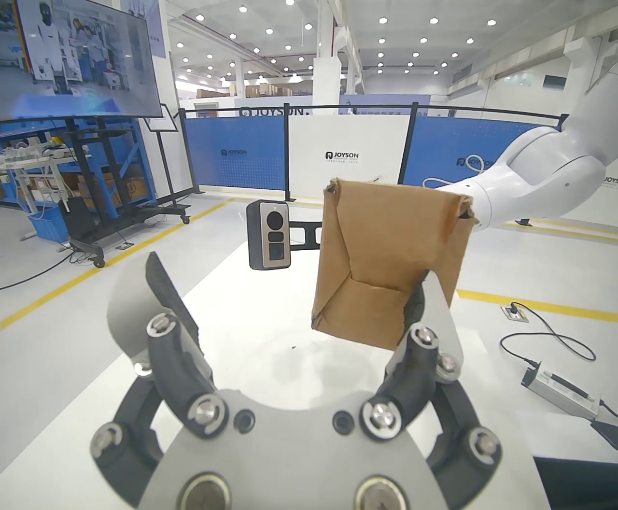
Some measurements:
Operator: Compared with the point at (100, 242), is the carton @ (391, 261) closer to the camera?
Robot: yes
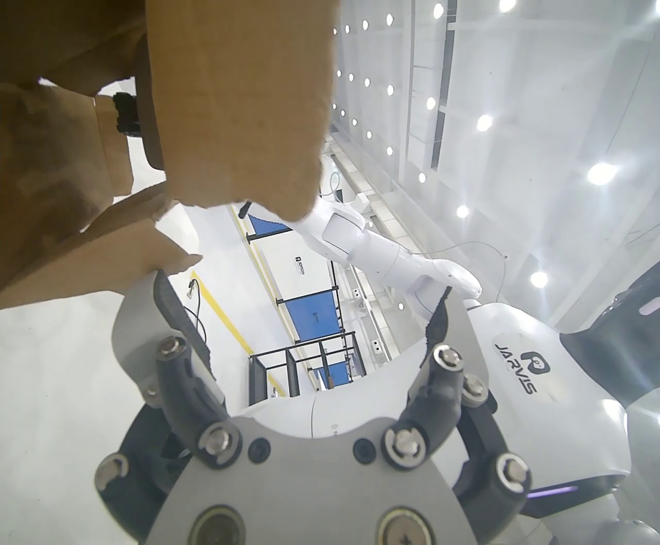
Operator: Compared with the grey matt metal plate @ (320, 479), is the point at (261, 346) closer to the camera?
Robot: no
